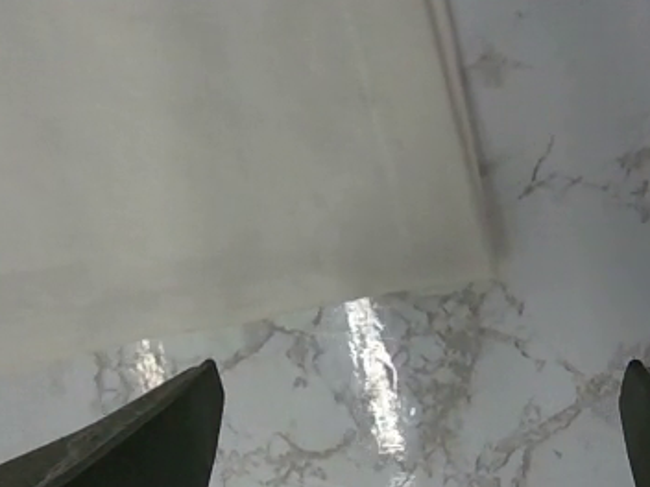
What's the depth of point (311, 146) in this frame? Approx. 0.192 m
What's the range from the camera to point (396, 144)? Approx. 0.184 m
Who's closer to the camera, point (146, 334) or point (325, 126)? Point (325, 126)
